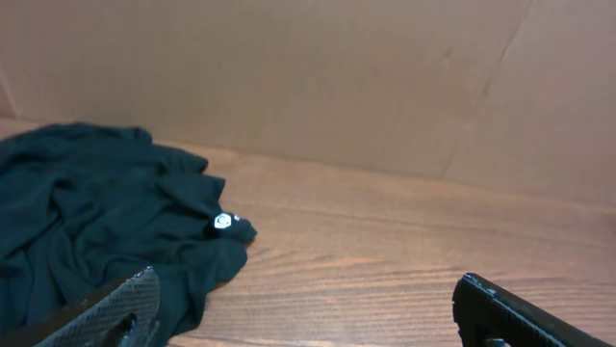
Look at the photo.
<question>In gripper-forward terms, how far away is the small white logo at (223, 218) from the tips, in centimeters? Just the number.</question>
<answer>23.1</answer>
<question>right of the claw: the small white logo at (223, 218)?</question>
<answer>no</answer>
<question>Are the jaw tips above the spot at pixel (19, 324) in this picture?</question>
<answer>yes</answer>
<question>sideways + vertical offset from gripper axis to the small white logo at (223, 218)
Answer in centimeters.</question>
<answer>left 9.8 / down 13.2</answer>
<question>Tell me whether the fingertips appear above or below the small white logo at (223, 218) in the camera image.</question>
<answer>below</answer>
